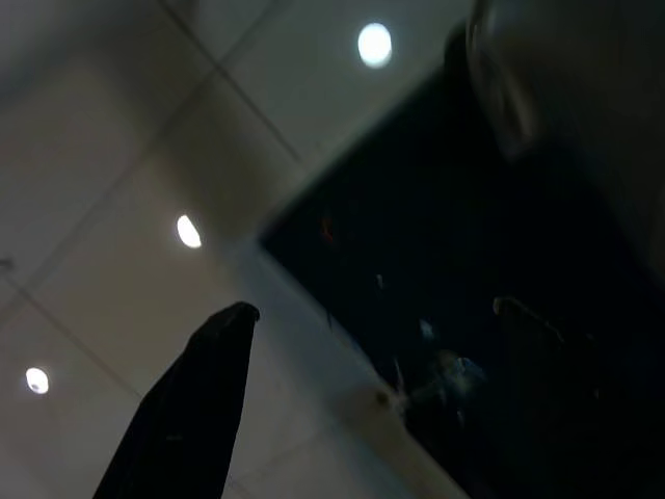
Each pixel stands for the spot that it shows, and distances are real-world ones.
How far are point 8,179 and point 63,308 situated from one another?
0.286 m

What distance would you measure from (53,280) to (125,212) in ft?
0.734

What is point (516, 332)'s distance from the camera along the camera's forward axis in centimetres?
9.5

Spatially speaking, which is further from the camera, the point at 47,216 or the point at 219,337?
the point at 47,216

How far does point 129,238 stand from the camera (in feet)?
2.789

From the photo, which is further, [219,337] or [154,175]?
[154,175]

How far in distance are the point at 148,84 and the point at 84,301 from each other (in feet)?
1.531

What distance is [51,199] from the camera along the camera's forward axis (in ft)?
2.809

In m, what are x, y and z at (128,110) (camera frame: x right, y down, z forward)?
(-0.415, -0.276, 0.832)

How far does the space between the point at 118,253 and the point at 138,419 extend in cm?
88.2

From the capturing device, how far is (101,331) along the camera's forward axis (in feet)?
2.938

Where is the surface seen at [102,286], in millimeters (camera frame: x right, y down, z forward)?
(-488, 75, 872)

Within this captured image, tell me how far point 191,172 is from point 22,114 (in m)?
0.373

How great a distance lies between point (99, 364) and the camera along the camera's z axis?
91.8 centimetres

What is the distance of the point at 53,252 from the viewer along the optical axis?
87.1 cm

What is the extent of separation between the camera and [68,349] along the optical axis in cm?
92.2

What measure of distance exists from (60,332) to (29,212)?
0.860 feet

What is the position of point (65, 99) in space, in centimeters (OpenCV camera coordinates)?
(-54.5, -30.3, 84.1)

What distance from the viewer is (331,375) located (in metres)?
0.805

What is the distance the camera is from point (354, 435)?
2.776 ft
